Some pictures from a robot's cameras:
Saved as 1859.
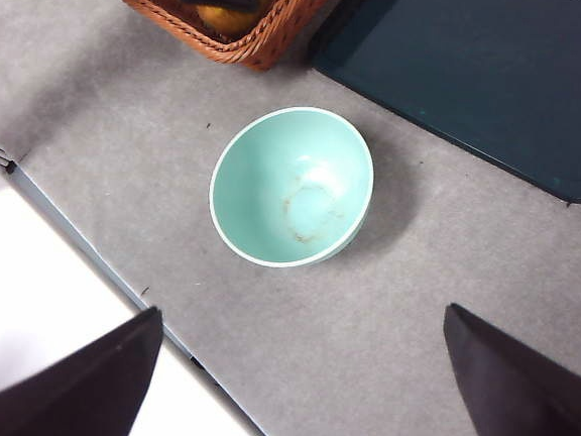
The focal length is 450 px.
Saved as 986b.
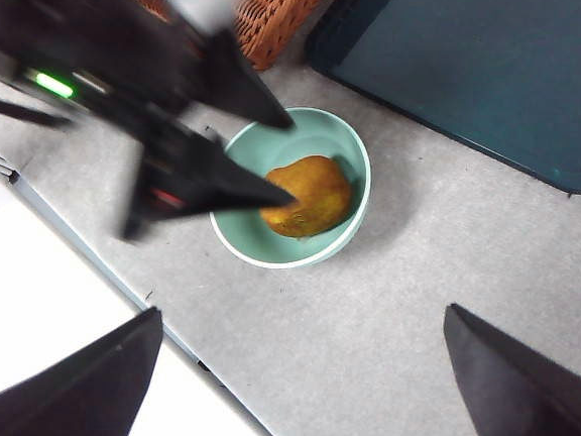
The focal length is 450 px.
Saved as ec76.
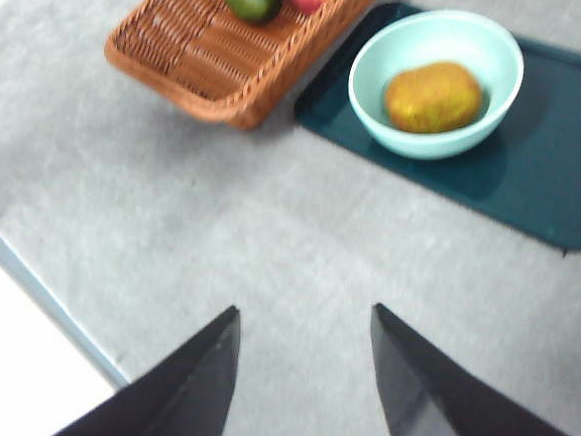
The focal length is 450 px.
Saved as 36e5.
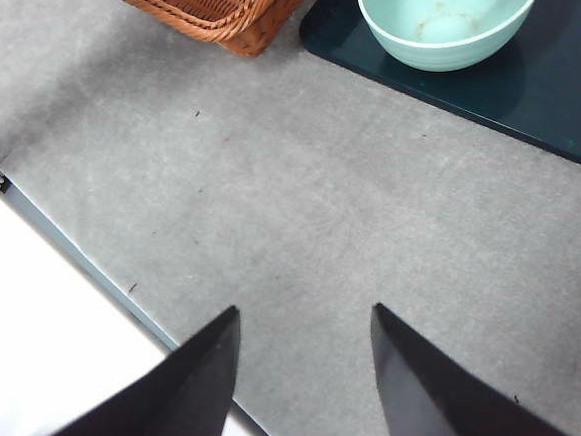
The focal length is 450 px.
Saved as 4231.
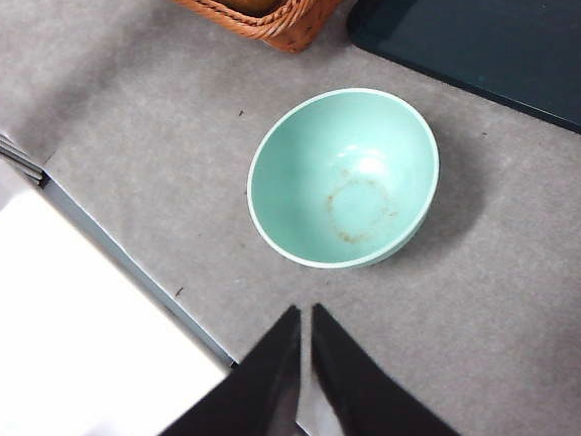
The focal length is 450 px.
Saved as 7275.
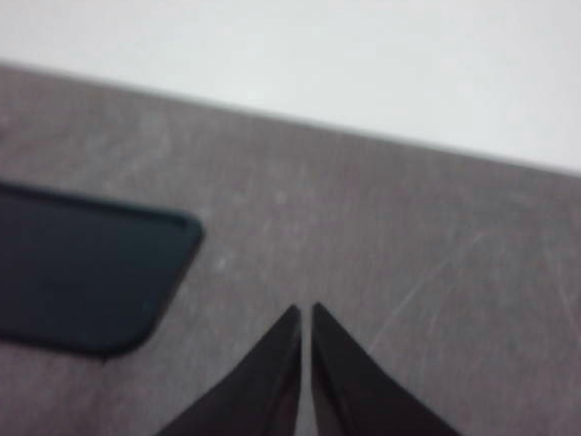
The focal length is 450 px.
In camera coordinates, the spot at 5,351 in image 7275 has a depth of 26 centimeters.
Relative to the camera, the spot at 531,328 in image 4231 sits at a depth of 26 centimeters.
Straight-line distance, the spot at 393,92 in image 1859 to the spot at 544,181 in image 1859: 13 centimeters.
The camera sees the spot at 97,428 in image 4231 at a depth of 34 centimeters.
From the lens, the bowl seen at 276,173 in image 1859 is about 36 centimeters away.
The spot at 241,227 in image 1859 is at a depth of 35 centimeters.
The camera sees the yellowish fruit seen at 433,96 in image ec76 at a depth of 33 centimeters.
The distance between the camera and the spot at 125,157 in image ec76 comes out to 46 centimeters.
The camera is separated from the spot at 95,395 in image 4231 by 35 centimeters.
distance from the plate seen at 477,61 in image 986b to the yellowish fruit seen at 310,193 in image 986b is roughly 17 centimeters
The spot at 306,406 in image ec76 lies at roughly 30 centimeters from the camera.
